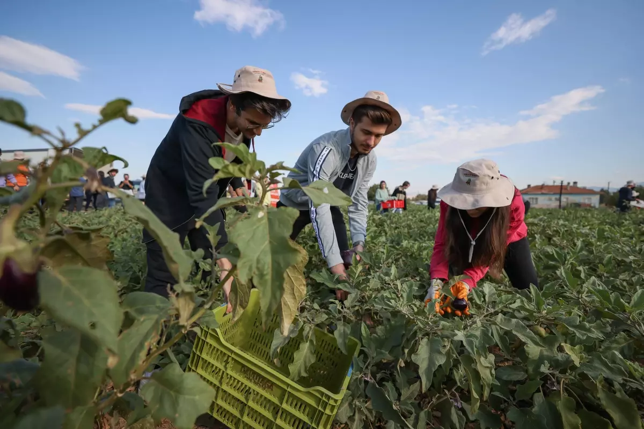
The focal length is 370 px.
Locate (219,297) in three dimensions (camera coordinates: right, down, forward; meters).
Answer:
(-0.62, 0.50, 2.20)

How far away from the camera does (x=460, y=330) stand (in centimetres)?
155

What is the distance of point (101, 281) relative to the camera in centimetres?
53

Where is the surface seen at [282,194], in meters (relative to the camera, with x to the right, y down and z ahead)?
(-0.31, -0.16, 2.90)

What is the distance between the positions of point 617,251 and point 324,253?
2.62m

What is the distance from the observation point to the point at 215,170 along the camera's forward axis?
2.12 meters

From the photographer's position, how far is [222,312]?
5.40ft

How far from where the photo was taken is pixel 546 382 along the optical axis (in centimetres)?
158

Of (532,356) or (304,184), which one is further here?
(304,184)

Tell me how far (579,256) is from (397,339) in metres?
2.36

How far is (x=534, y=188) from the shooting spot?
161 ft

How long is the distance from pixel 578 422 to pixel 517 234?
144cm

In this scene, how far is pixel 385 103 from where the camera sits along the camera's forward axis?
2371 millimetres

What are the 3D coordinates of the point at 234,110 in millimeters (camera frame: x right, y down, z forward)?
(-475, -562, 1978)

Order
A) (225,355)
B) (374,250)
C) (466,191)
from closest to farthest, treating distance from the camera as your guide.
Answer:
(225,355) < (466,191) < (374,250)

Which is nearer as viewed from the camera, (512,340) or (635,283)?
(512,340)

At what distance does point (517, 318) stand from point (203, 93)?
200cm

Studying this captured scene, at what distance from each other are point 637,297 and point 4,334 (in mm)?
2316

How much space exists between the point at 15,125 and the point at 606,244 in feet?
13.9

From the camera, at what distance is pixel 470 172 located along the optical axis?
2.13 metres

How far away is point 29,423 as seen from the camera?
1.91 feet

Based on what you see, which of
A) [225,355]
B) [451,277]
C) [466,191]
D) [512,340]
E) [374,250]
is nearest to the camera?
[225,355]

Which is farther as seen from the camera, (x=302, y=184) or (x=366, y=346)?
(x=302, y=184)
